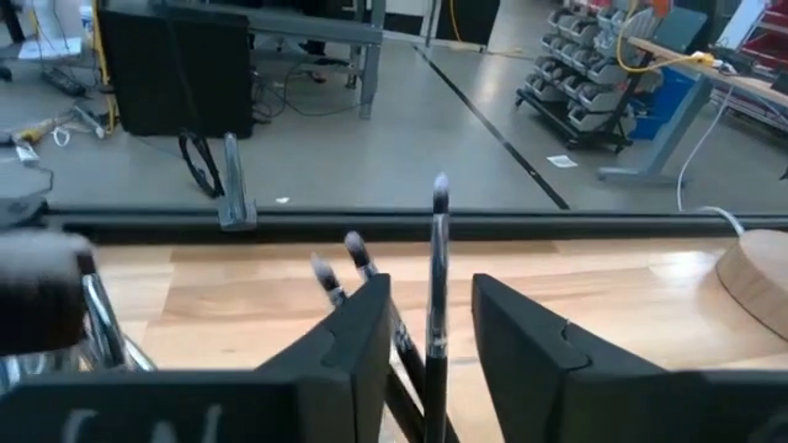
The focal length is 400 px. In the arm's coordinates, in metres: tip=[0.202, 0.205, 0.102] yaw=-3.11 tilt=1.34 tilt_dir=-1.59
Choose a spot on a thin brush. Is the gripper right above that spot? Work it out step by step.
Thin brush: pixel (406, 412)
Going straight down, the gripper lands at: (431, 301)
Gap right in the image ≈ 0.002 m
Gap up in the image ≈ -0.011 m
Image right, in the arm's axes = (cos(yaw), sin(yaw)) = (cos(-3.11), sin(-3.11)) = (-1.000, -0.032)
Image up, in the arm's axes = (-sin(yaw), cos(yaw)) = (0.032, -1.000)
Move = gap right × image right + gap up × image up = 0.002 × (-1.000, -0.032) + (-0.011) × (0.032, -1.000) = (-0.002, 0.011) m
Goal = tip + move = (0.202, 0.205) + (-0.002, 0.011) = (0.200, 0.216) m
Length of the move = √((-0.002)² + 0.011²) = 0.011 m
Lined up (within 0.02 m)? 0.011 < 0.02, so yes
